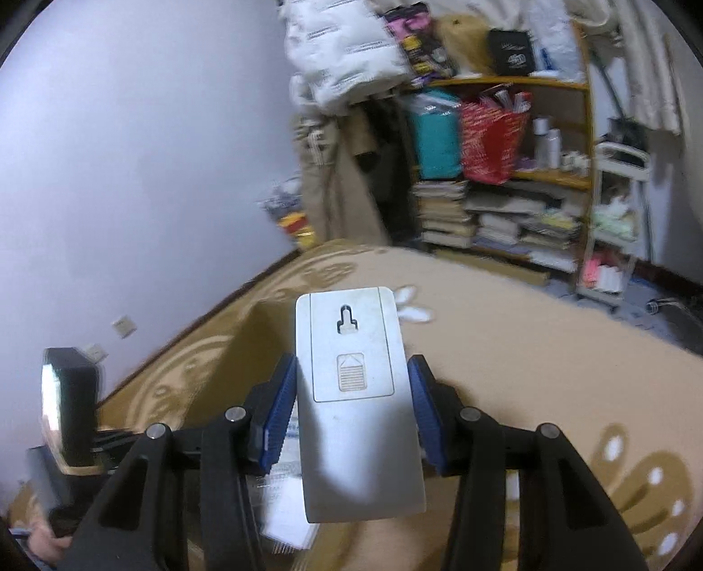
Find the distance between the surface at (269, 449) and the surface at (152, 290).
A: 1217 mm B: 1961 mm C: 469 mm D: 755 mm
A
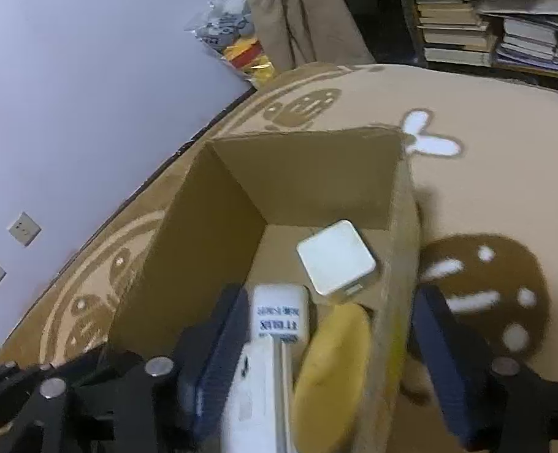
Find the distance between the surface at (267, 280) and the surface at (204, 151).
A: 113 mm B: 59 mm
A
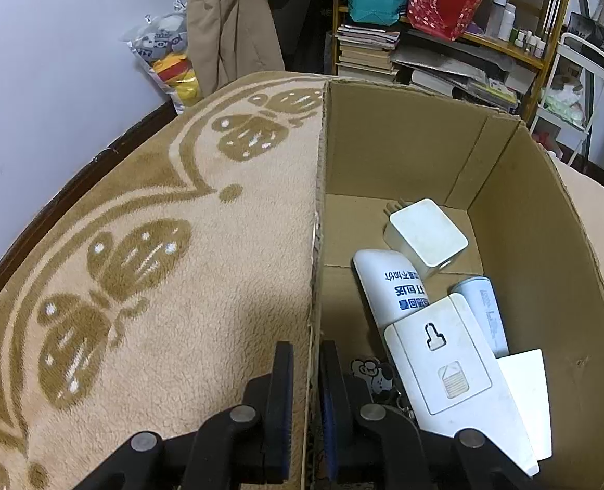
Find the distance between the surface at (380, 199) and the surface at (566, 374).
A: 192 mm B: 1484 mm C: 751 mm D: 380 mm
A
